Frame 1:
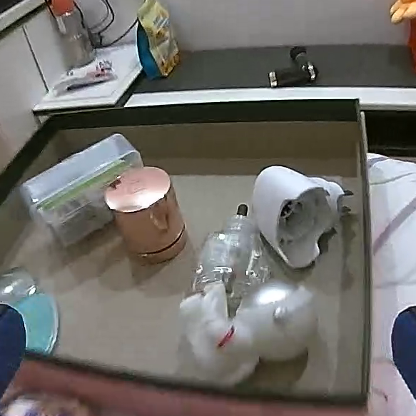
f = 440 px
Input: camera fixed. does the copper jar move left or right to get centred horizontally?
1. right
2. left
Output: 1
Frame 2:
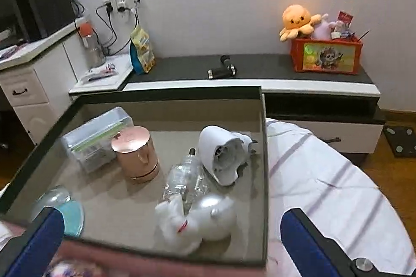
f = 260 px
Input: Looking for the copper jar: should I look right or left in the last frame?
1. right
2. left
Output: 2
